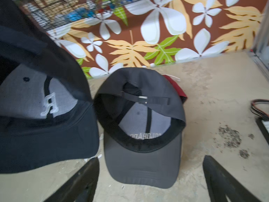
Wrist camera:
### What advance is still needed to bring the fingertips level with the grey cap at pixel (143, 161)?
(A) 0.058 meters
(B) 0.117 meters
B

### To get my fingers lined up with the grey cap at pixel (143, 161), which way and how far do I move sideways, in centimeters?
1.8 centimeters left

